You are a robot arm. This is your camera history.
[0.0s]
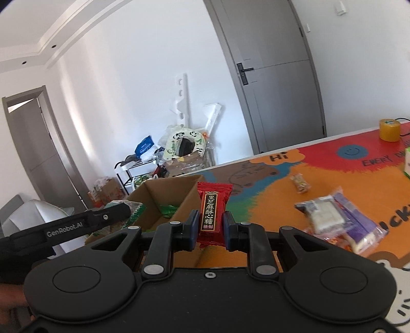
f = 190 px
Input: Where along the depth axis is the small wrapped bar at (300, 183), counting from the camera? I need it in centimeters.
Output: 36 centimeters
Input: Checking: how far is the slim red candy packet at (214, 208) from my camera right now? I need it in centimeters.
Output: 14 centimeters
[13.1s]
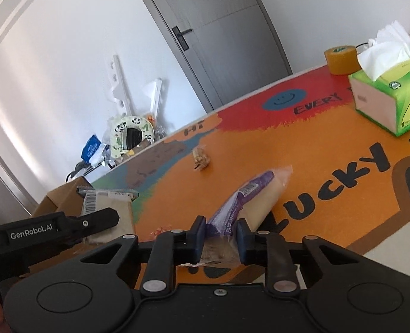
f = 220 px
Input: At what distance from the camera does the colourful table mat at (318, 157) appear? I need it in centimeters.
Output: 24 centimeters
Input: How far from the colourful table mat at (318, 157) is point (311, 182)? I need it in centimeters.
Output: 4 centimeters
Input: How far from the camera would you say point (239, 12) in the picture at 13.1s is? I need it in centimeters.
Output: 151 centimeters
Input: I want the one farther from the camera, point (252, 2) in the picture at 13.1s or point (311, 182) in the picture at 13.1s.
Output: point (252, 2) in the picture at 13.1s
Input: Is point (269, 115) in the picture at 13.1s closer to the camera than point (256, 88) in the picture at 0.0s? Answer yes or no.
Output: yes
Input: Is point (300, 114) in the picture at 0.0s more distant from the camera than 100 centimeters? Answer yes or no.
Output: yes
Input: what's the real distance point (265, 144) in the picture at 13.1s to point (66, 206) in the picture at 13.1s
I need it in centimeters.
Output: 31 centimeters
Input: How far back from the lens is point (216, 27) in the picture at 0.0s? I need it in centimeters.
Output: 150 centimeters
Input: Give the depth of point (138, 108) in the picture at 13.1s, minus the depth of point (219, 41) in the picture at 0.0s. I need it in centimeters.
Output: 30 centimeters
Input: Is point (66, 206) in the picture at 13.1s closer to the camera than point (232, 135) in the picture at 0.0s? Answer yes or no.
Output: yes
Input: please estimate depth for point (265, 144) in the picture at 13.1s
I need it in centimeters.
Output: 32 centimeters
